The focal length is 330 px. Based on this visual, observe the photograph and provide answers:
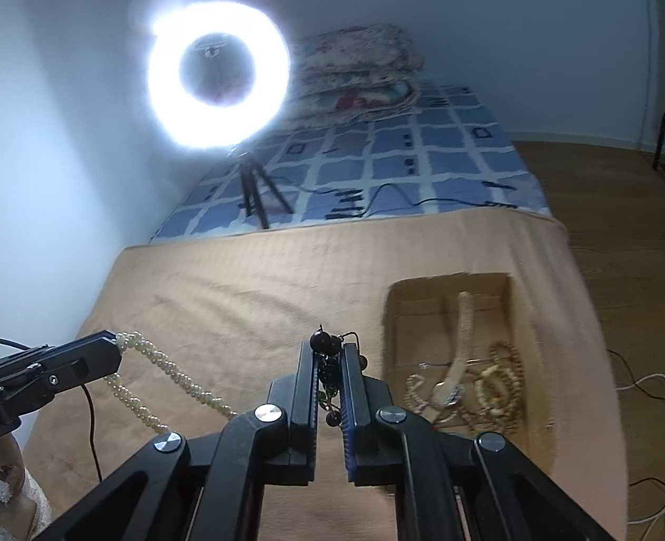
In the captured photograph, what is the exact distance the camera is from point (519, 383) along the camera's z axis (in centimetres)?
31.6

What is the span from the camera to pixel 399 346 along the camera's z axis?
404 mm

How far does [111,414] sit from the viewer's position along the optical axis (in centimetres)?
40.9

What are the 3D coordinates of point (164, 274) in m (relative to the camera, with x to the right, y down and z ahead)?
(-0.366, 0.010, 0.642)

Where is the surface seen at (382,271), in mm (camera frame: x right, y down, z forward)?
(79, 1, 514)

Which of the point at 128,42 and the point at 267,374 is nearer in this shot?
the point at 267,374

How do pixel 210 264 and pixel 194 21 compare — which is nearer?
pixel 194 21

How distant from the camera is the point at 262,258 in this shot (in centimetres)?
60.1

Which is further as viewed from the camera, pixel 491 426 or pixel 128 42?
pixel 128 42

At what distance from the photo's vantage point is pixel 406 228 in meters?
0.570

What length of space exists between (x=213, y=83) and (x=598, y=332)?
0.758 m

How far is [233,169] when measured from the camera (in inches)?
39.73

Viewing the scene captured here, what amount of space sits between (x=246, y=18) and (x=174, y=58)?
0.509ft

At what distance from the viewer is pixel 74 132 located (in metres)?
0.542

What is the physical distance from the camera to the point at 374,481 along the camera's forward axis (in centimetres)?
6.9

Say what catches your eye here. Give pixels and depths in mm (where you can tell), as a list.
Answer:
- tan blanket [241, 290]: 553 mm
- lit ring light [219, 75]
- dark bead necklace [323, 345]
- open cardboard box [494, 284]: 387 mm

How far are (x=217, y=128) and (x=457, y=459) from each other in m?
0.623

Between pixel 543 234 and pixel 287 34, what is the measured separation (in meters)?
1.376
